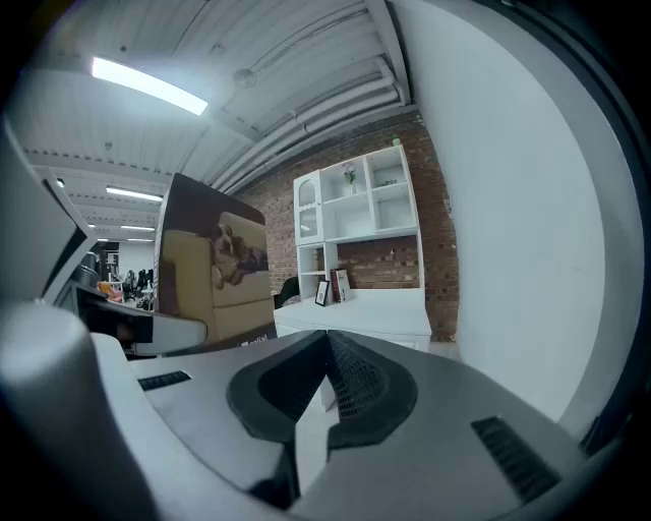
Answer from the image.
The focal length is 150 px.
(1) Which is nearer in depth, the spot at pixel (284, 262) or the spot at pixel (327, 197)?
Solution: spot at pixel (327, 197)
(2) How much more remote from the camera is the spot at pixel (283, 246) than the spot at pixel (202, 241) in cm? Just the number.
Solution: 176.9
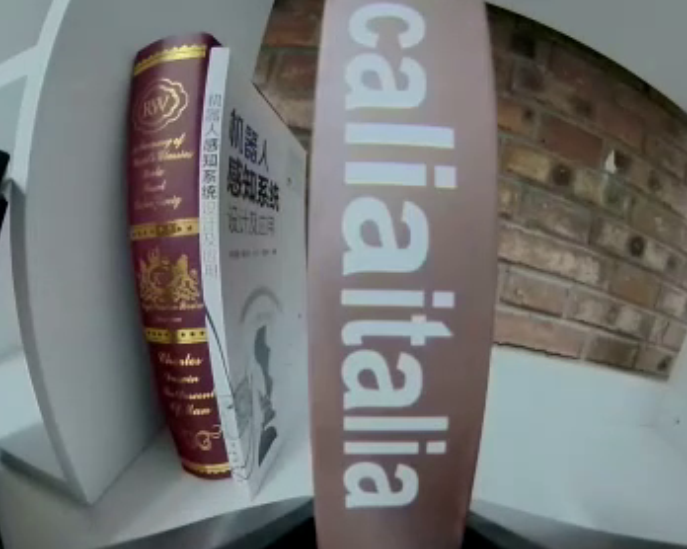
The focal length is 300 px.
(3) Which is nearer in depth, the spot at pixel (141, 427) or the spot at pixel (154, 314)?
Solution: spot at pixel (154, 314)
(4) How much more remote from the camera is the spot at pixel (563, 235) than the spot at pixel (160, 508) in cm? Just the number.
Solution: 23.3
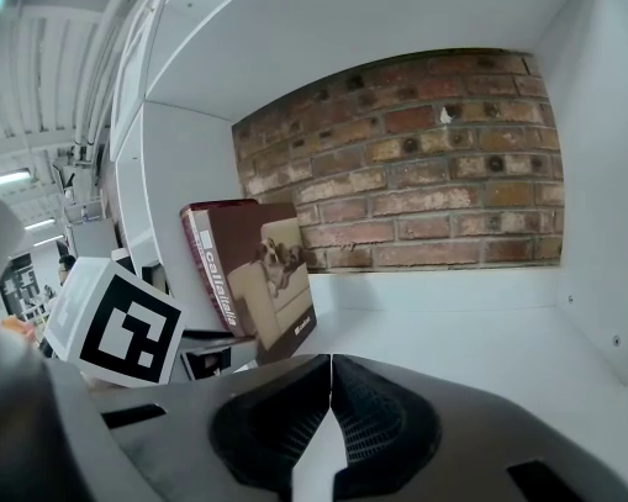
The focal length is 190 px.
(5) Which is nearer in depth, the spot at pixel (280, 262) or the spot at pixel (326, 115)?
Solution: spot at pixel (280, 262)
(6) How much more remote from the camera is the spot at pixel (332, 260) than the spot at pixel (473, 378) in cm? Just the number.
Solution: 32.7
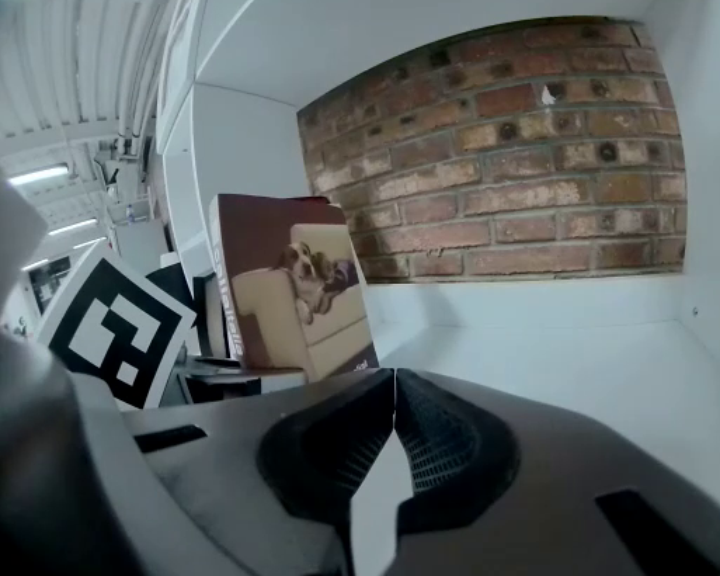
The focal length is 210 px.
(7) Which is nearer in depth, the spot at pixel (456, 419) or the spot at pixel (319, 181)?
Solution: spot at pixel (456, 419)
